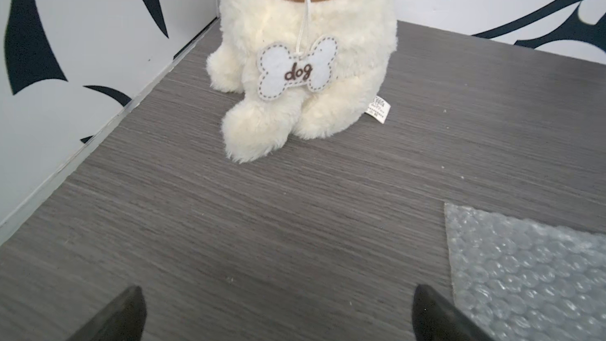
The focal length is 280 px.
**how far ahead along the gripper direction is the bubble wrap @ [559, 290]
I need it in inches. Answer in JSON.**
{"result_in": 1.9}

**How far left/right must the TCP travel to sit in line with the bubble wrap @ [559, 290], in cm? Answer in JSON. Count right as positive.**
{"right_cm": 17.2}

